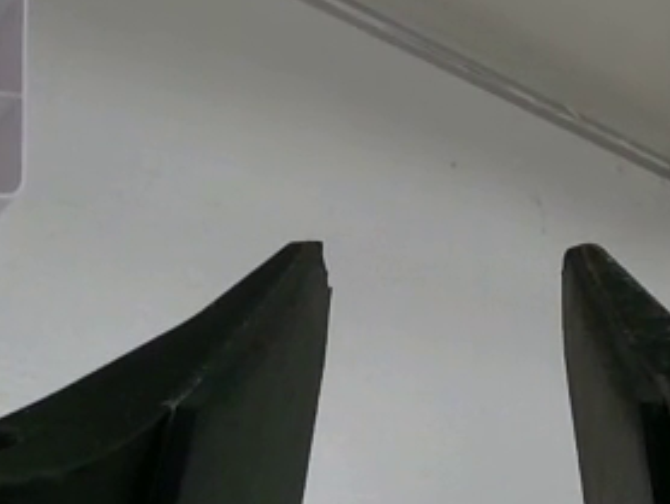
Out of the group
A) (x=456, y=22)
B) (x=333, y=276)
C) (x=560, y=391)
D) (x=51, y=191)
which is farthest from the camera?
(x=456, y=22)

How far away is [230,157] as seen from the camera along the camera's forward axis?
69.6cm

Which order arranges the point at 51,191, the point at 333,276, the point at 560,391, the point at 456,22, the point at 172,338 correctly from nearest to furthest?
the point at 172,338 < the point at 51,191 < the point at 333,276 < the point at 560,391 < the point at 456,22

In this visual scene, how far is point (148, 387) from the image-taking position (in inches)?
3.68

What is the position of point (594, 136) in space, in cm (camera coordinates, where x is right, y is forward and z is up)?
(29.0, 102.4, 12.9)

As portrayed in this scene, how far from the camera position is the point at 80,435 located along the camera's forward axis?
80 mm

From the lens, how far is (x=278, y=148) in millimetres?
727

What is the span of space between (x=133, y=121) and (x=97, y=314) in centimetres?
14.7

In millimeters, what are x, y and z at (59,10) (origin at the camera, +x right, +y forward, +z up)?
(-187, 666, 166)

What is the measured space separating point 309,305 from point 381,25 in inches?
30.61

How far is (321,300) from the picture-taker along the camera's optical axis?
15.0 centimetres

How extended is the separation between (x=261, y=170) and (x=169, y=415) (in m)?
0.629

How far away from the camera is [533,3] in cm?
89.7

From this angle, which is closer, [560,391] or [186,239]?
[186,239]

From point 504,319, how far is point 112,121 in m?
0.352

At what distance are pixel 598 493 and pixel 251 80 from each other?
2.172 ft

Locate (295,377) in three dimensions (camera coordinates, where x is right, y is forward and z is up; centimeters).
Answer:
(-0.5, 12.9, -1.6)

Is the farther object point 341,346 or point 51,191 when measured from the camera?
point 341,346

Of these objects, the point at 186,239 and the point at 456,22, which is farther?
the point at 456,22

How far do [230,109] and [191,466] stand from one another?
0.648m

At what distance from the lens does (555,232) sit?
2.922 feet

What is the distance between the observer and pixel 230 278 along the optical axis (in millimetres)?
648

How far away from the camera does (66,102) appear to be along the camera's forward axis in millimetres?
637
